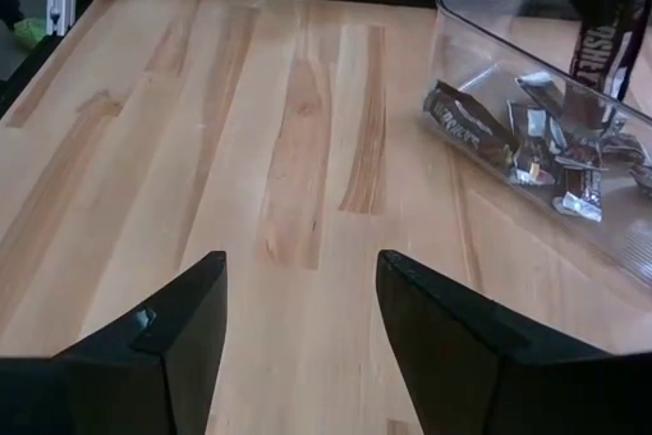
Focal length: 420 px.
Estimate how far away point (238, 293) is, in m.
0.256
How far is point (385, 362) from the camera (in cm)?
23.2
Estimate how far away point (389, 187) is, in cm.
30.4
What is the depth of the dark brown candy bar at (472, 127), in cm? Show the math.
Physical size ≈ 7.9 cm
Endpoints: (431, 91), (511, 161)
Size in the image = √((511 − 431)² + (161 − 91)²) = 106 px
Distance from the camera = focal length × physical size / size in the image = 420 × 7.9 / 106 = 31.3 cm
